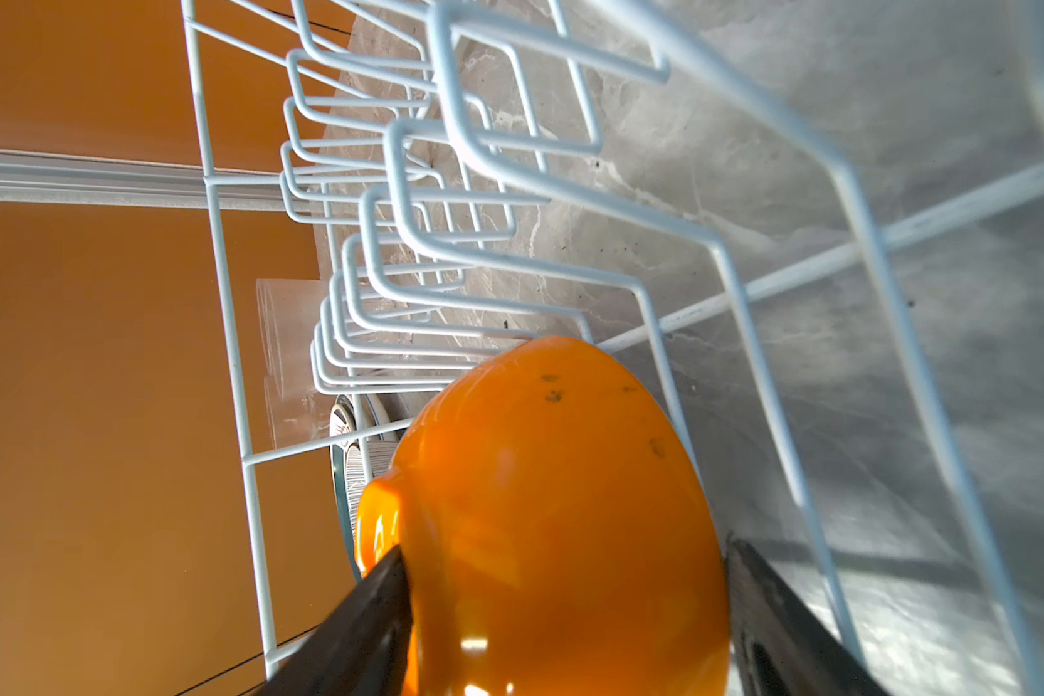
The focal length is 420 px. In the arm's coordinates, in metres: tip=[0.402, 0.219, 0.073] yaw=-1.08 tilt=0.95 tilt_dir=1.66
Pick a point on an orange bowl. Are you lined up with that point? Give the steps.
Orange bowl: pixel (555, 479)
Going straight down, the gripper lands at: (566, 563)
Offset right in the image ≈ 0.004 m
Offset up in the image ≈ 0.022 m
Image right, in the arm's axes = (cos(yaw), sin(yaw)) = (cos(-1.08), sin(-1.08)) = (0.471, -0.882)
Image up, in the arm's axes = (-sin(yaw), cos(yaw)) = (0.882, 0.471)
Move = offset right * image right + offset up * image up = 0.004 * (0.471, -0.882) + 0.022 * (0.882, 0.471) = (0.021, 0.007) m
Goal = tip + move = (0.402, 0.219) + (0.021, 0.007) = (0.423, 0.226) m
Distance to move = sqrt(0.021^2 + 0.007^2) = 0.022 m
Lined up (within 0.02 m)? 0.022 >= 0.02, so no
